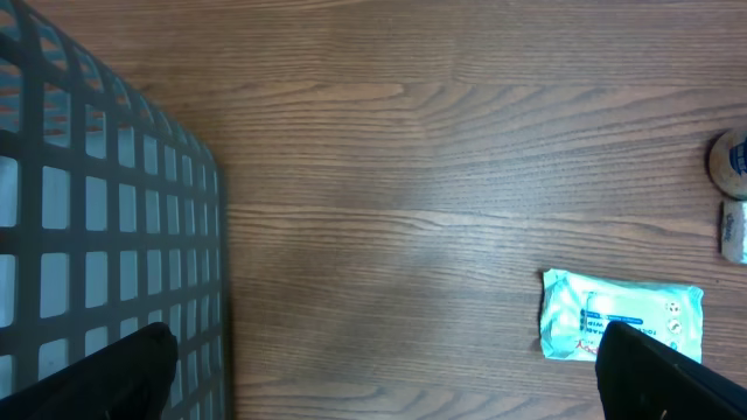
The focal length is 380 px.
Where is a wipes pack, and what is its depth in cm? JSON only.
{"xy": [590, 301], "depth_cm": 31.1}
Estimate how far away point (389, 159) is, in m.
0.360
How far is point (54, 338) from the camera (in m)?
0.153
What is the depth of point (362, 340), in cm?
34.9
